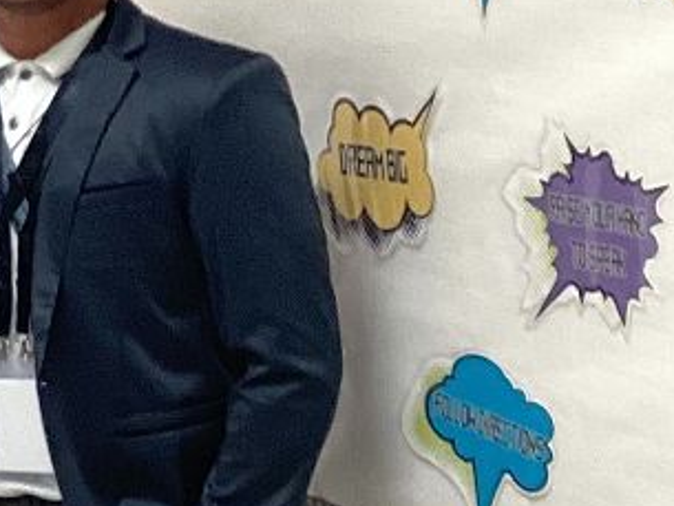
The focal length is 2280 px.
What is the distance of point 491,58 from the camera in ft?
7.09

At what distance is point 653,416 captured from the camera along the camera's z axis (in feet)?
6.73

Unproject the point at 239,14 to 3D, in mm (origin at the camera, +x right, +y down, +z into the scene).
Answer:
(-104, -258, 2459)

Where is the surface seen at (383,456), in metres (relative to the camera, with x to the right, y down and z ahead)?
(0.05, 0.21, 2.36)

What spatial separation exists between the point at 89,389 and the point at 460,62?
0.48 m

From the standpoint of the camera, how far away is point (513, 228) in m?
2.16

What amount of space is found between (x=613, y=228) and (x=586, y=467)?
0.23 meters

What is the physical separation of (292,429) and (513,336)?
0.23 metres

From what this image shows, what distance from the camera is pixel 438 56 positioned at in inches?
87.4

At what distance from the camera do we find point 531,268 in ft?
7.07

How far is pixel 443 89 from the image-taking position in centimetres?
222

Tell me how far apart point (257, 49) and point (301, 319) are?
0.40m

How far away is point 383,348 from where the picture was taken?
2341mm

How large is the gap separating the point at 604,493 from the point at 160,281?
468 millimetres

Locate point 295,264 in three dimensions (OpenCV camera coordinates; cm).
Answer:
(-4, 1, 216)

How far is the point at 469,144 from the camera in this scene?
220 cm

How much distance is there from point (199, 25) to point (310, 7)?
201mm

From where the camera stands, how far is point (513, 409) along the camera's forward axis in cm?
219
